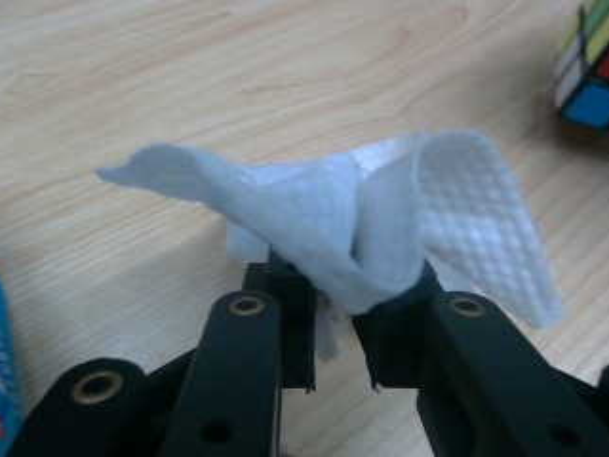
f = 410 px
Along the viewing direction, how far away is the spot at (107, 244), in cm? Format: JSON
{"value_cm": 14.3}
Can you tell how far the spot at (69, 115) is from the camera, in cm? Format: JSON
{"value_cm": 17.3}
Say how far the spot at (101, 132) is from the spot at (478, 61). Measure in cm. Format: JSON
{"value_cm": 18.2}
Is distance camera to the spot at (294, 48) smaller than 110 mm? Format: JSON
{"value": false}
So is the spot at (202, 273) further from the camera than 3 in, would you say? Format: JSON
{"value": true}
